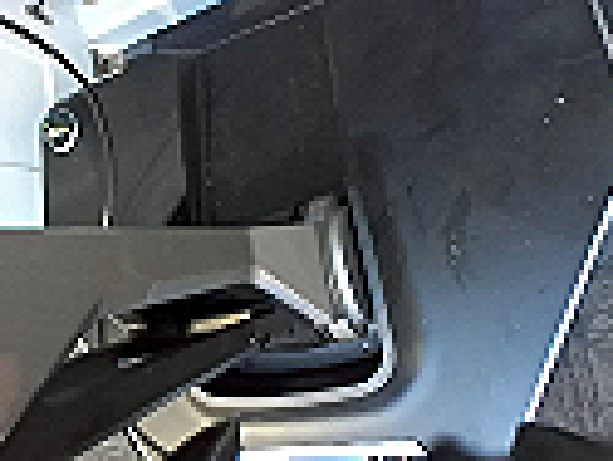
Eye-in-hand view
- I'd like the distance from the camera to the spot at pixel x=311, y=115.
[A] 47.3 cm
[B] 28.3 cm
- A
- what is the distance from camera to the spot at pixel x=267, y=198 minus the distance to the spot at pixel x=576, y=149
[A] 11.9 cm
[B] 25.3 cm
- A
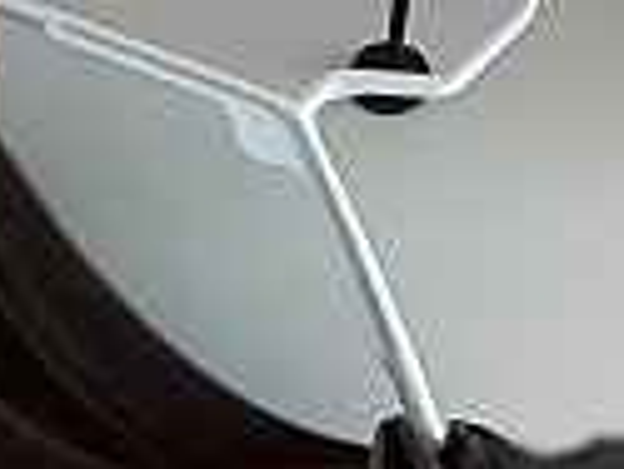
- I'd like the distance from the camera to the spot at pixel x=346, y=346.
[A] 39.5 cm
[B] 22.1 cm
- B
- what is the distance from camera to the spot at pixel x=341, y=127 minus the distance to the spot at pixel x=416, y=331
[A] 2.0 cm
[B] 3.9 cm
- B
